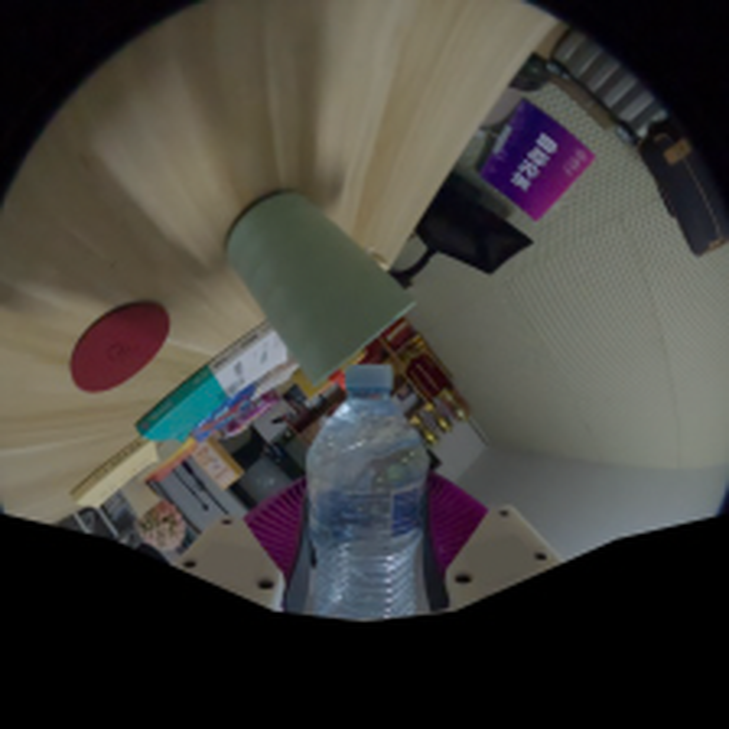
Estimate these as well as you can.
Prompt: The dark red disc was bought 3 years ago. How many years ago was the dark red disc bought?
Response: The dark red disc was bought 3 years ago.

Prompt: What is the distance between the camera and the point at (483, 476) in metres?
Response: 3.25 meters

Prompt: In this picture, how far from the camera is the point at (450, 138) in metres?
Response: 0.19 meters

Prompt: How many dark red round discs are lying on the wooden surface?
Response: One

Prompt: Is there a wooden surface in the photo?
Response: Yes, there is a light wooden surface.

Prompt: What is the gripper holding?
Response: A clear plastic bottle

